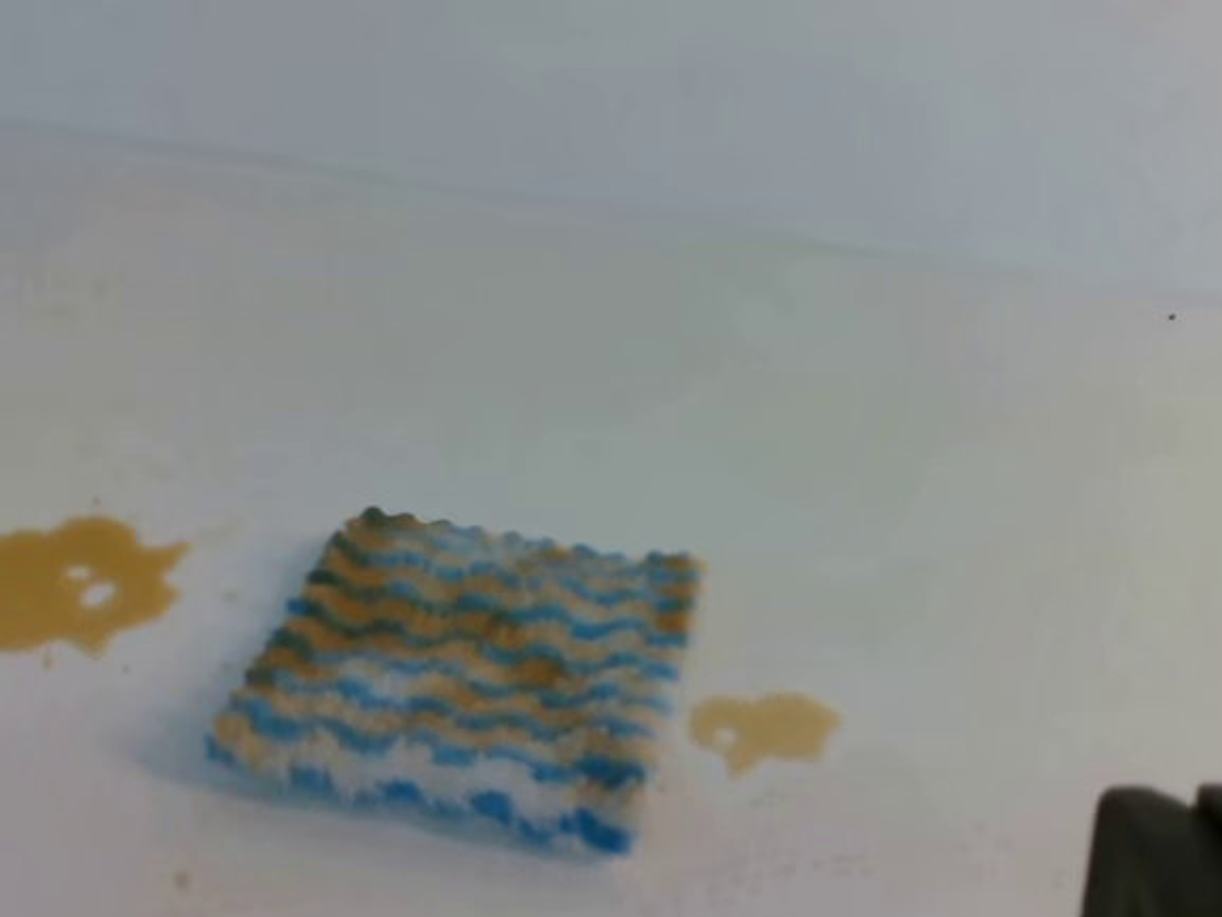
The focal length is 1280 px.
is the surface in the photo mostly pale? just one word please yes
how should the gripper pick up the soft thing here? pinch it gently by an edge
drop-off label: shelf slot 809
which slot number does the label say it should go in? slot 809
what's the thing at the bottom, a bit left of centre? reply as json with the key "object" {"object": "striped cloth"}
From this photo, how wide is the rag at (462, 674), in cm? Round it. 10 cm.
